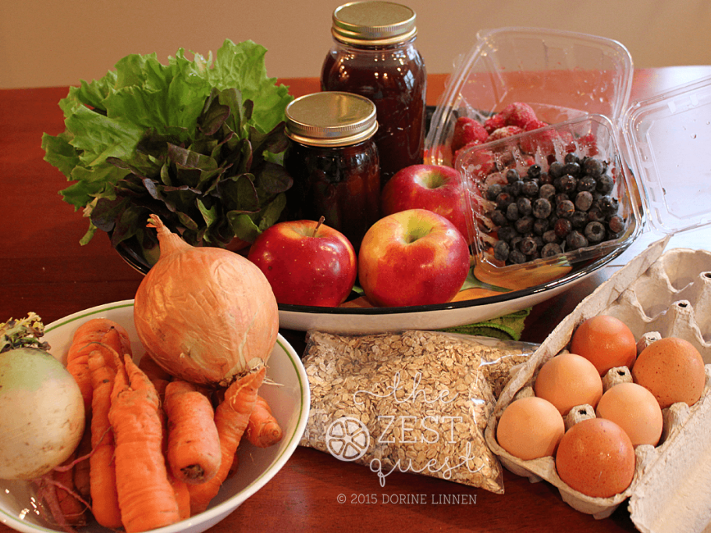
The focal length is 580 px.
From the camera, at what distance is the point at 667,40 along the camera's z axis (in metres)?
2.27

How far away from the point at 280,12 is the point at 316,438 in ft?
6.57

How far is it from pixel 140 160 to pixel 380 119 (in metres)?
0.35

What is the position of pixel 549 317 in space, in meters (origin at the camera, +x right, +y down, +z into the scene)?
(0.26, 0.07, 0.80)

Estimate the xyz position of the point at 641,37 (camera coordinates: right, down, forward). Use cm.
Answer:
(111, -89, 226)

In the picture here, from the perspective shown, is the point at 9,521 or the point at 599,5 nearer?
the point at 9,521

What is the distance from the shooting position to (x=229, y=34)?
2295 millimetres

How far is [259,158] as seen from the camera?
80 centimetres

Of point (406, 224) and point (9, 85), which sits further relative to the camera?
point (9, 85)

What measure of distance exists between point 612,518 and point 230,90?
0.67 meters

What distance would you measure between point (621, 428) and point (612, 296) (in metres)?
0.22

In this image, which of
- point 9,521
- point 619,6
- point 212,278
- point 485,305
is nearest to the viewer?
point 9,521

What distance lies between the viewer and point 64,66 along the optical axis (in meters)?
2.38

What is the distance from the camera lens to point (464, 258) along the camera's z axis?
788 millimetres

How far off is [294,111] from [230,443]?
1.42 feet

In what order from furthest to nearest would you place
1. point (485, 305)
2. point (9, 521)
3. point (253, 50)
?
point (253, 50) > point (485, 305) > point (9, 521)

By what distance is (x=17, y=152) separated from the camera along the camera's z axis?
47.4 inches

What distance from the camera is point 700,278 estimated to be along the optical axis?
2.38 feet

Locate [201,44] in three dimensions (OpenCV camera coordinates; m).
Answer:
(-0.61, -0.87, 2.30)

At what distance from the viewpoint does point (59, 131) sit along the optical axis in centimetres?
126

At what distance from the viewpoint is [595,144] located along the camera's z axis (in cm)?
89

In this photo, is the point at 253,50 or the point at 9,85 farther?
the point at 9,85

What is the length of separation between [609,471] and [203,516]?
13.6 inches
